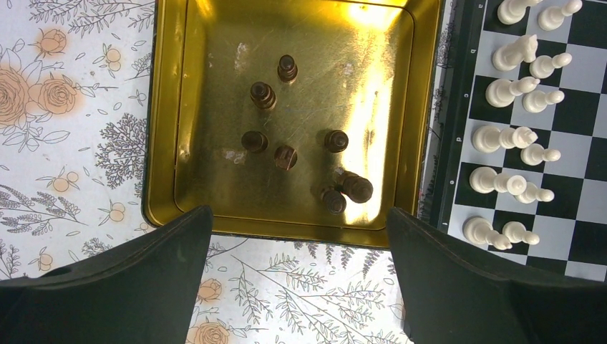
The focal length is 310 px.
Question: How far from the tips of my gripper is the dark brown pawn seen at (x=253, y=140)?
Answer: 73 mm.

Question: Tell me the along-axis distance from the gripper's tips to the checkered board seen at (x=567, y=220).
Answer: 40 mm.

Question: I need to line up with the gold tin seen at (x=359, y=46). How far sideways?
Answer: Right 43 mm.

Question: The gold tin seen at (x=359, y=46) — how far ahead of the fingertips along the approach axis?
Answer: 139 mm.

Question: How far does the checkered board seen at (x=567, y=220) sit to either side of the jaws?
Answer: Right 200 mm.

